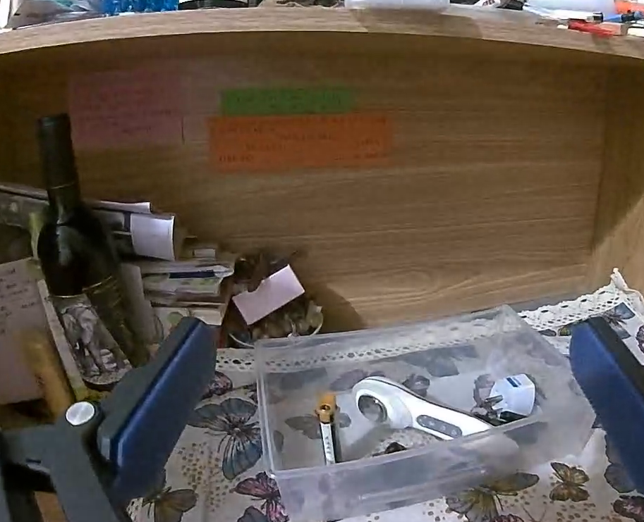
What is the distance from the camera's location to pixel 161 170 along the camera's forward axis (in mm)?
459

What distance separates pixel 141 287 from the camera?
0.369 metres

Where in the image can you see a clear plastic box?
(322,477)

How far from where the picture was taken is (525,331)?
380 millimetres

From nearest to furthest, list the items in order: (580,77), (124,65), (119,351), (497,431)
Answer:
(497,431), (119,351), (124,65), (580,77)

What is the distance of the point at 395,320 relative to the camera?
56.4 centimetres

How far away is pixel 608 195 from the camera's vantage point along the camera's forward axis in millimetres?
504

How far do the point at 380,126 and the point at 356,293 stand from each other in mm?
206

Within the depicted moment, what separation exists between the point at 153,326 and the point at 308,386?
0.539 feet

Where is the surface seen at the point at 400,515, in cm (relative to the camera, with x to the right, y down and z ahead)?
(4.9, 19.3, 28.2)

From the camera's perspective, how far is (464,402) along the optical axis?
1.290 ft

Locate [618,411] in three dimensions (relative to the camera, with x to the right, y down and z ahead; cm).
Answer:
(6.2, 3.6, 7.5)

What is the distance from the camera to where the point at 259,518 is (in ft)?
0.931

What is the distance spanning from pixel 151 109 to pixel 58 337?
255 mm

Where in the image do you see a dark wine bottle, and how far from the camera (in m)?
(73, 251), 0.298 m

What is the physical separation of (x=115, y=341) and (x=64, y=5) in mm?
261

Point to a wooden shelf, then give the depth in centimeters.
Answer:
[322, 25], 23.0 centimeters

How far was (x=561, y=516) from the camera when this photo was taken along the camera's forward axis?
25.2cm

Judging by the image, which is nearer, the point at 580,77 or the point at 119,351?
the point at 119,351

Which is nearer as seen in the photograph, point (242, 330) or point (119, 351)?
point (119, 351)

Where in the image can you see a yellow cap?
[328, 402]

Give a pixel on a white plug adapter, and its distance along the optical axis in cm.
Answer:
(511, 393), 34.9 cm
